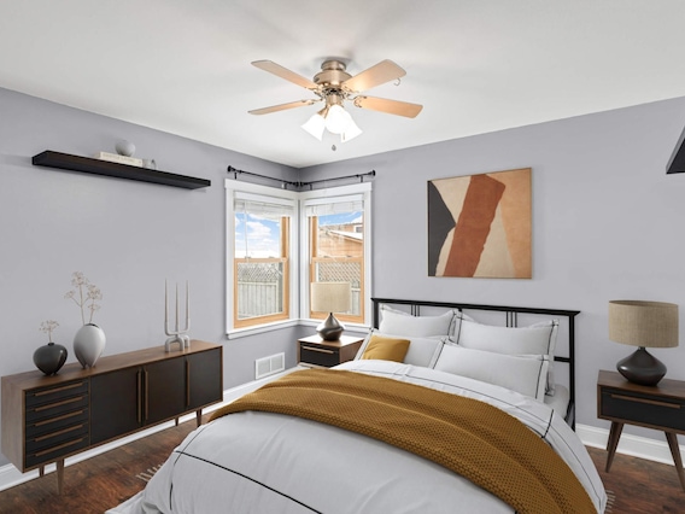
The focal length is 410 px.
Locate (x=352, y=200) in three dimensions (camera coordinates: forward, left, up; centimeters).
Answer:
(472, -12, 65)

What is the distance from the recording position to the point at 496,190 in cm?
370

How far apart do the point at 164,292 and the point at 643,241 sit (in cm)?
402

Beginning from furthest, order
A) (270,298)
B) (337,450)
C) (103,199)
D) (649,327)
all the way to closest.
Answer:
1. (270,298)
2. (103,199)
3. (649,327)
4. (337,450)

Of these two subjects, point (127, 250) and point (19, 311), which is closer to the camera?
point (19, 311)

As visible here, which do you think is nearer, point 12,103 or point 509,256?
point 12,103

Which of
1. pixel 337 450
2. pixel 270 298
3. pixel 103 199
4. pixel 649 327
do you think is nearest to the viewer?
pixel 337 450

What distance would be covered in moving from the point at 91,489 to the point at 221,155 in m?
3.04

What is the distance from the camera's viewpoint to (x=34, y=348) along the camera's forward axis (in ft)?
9.99

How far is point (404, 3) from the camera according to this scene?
1887 mm

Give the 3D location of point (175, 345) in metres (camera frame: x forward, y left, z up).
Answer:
(3.57, 1.42, -0.76)

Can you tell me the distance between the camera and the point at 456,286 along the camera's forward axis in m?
3.97

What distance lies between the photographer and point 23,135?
2.98m

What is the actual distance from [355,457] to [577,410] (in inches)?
97.1

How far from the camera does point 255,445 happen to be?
1993 mm

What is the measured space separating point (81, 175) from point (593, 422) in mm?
4527

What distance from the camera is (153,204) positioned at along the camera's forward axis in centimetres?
374

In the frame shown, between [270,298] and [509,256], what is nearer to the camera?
[509,256]

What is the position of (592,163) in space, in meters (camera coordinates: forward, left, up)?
(3.24, -2.02, 0.75)

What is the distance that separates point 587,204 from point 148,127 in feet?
12.5

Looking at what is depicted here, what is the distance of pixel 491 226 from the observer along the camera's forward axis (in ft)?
12.2

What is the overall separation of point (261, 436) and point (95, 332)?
1708mm

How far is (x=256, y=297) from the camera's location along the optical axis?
4.80 meters
